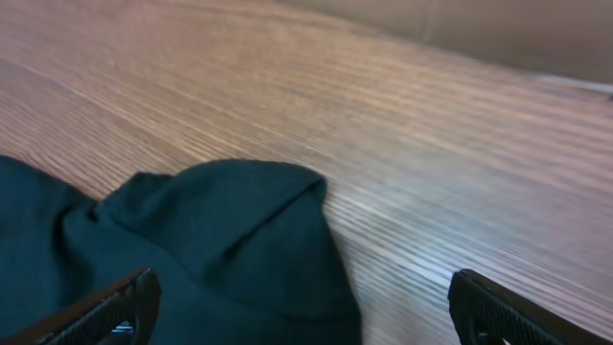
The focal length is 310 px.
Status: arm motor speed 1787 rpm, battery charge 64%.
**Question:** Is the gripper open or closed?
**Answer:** Open

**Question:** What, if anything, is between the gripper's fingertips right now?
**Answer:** Nothing is held between the gripper's fingertips, which are apart.

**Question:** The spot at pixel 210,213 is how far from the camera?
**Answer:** 0.205 m.

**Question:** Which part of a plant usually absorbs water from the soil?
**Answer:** The roots usually absorb water from the soil.

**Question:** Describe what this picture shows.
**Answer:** A dark piece of fabric lies on a brown wood-grain surface, with two black gripper fingers visible at the bottom edge.

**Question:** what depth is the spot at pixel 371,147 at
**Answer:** 0.221 m.

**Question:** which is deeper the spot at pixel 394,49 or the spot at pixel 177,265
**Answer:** The spot at pixel 394,49.

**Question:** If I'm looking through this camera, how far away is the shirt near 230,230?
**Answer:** 0.199 m.

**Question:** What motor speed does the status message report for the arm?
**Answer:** The arm motor speed is reported as 1787 rpm.

